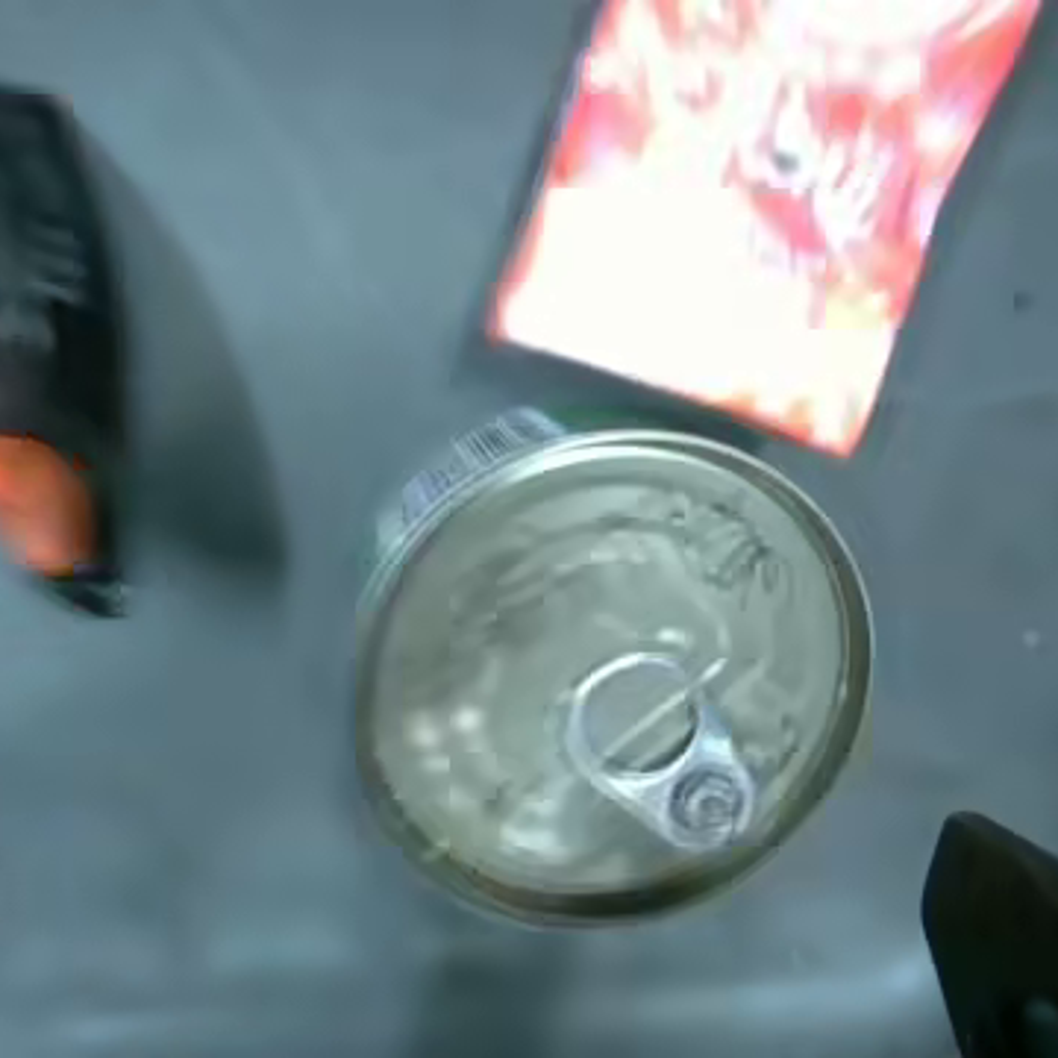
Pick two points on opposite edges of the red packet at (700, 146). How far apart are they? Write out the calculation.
Physical span ≈ 5.1 cm
Opposite edges: (564, 97), (931, 231)
Span in the image = √((931 - 564)² + (231 - 97)²) = 391 px
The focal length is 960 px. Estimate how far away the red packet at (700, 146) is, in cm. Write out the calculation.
Distance from the camera = focal length · physical span / span in the image = 960 · 5.1 / 391 = 12.5 cm
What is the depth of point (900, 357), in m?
0.165
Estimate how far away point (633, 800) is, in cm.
14.1
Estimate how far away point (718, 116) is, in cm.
11.8
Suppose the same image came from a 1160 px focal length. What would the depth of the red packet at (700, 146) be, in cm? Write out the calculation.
Distance from the camera = focal length · physical span / span in the image = 1160 · 5.1 / 391 = 15.1 cm
